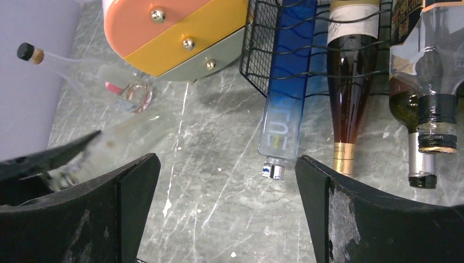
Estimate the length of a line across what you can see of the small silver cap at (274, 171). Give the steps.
Physical size ≈ 3.2 cm
Edge pixels: (263, 169), (283, 173)
Apparent size = √((283 - 263)² + (173 - 169)²) = 20 px
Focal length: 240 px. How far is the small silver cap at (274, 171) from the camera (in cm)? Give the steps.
Distance = focal length · physical size / apparent size = 240 · 3.2 / 20 = 38.4 cm
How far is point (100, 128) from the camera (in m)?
0.652
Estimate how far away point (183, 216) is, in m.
0.496
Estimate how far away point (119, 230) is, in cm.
10.0
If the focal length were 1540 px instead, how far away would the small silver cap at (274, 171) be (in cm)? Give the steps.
Distance = focal length · physical size / apparent size = 1540 · 3.2 / 20 = 246.4 cm
